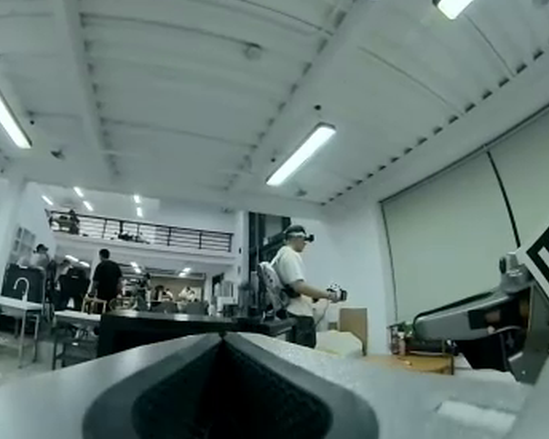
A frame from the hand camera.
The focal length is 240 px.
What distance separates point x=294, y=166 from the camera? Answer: 2.751m
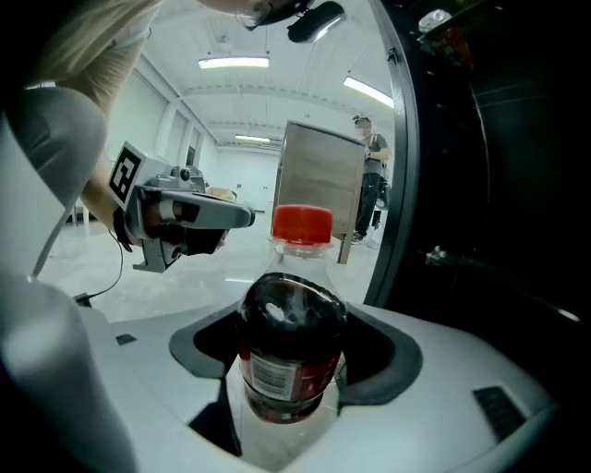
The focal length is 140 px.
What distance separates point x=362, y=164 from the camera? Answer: 0.725m
